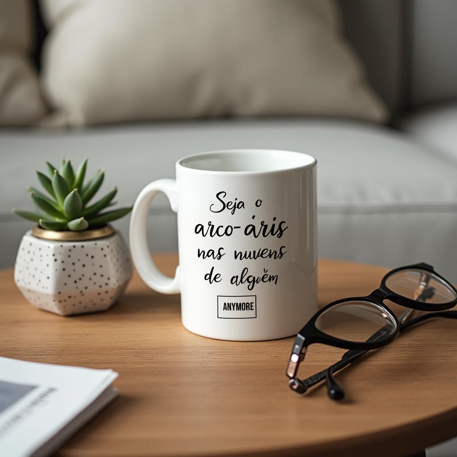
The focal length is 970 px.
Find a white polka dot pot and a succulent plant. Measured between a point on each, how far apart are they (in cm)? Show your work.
White polka dot pot: at (72, 270), depth ≈ 59.4 cm
Succulent plant: at (71, 200), depth ≈ 58.6 cm
Offset in the image plane ≈ 4.3 cm
Depth offset = 59.4 - 58.6 = 0.8 cm
Distance = √(offset in the image plane² + depth offset²) = √(4.3² + 0.8²) = 4.4 cm
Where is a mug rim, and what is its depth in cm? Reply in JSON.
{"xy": [247, 151], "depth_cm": 59.7}
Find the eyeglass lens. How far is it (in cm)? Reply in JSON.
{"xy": [356, 321], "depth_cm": 54.8}
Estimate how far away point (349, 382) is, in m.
0.501
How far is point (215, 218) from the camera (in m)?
0.538
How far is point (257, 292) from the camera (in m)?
0.543
